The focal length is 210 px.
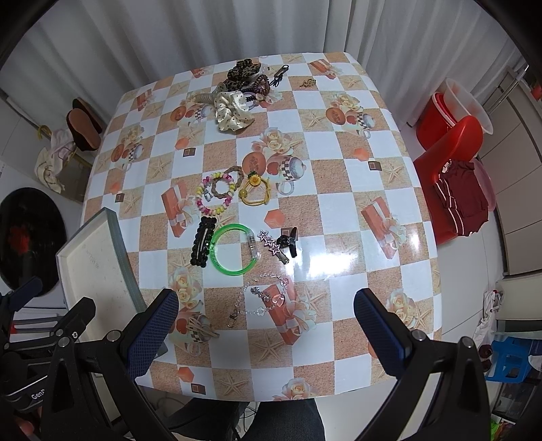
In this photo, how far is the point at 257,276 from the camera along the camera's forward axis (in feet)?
0.997

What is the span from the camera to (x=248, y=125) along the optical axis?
1.219 feet

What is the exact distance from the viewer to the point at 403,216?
30.3cm

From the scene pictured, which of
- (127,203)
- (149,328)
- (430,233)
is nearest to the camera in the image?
(149,328)

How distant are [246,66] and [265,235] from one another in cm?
38.3

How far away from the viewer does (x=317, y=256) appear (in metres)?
0.305

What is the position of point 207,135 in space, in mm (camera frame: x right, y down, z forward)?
(-117, -191, 374)

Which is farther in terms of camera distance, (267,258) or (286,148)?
(286,148)

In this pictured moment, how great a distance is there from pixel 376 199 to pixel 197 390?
44.7 centimetres

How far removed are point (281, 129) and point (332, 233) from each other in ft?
0.718

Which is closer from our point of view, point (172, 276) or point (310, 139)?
point (172, 276)

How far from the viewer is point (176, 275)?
0.313m

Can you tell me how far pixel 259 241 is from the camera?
317mm

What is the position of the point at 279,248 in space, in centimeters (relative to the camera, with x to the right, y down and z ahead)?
(2.0, 2.5, 31.0)

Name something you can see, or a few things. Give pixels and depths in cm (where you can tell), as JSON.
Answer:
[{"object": "green bangle", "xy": [234, 271]}, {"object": "colourful bead bracelet", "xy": [217, 210]}, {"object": "clear bead chain", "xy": [268, 299]}, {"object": "yellow hair tie", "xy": [256, 193]}, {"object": "star clip", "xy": [273, 247], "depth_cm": 31.2}, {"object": "shallow white tray", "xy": [88, 234], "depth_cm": 33.2}]

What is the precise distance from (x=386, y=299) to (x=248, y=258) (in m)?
0.231

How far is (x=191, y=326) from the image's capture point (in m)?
0.292

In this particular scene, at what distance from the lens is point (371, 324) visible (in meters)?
0.084
